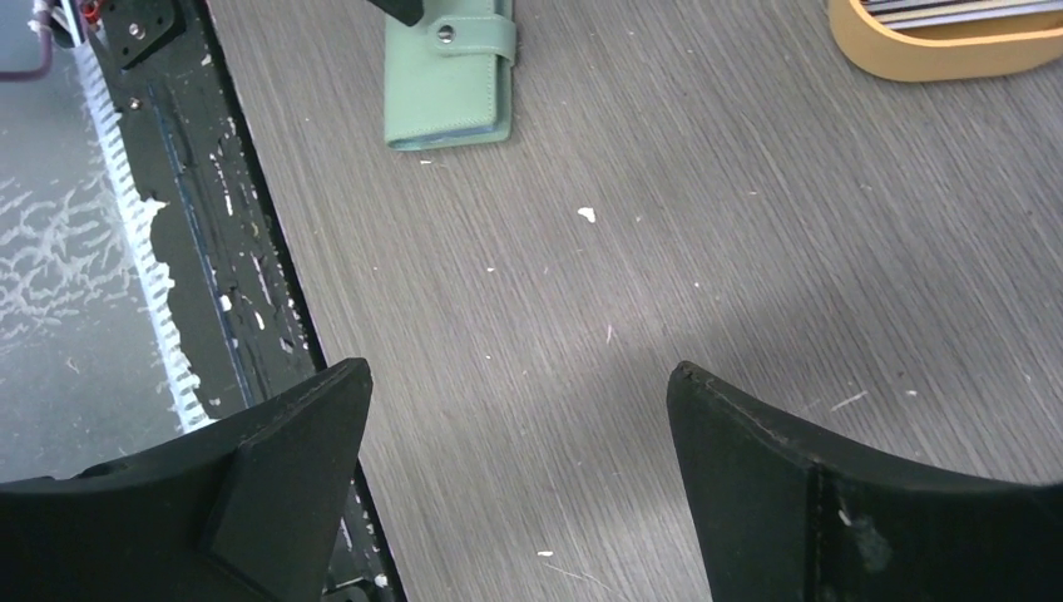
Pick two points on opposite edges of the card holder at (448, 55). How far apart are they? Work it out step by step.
Actual size ≈ 7.4 cm
Edges: (385, 75), (510, 75)
Size in pixels = 510 − 385 = 125 px
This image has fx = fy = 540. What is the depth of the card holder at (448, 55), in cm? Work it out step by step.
Depth = focal length × actual size / size in pixels = 540 × 7.4 / 125 = 32.0 cm
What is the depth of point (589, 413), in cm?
28.6
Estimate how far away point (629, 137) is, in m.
0.28
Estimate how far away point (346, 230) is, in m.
0.34
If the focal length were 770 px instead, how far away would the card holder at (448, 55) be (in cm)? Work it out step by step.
Depth = focal length × actual size / size in pixels = 770 × 7.4 / 125 = 45.6 cm
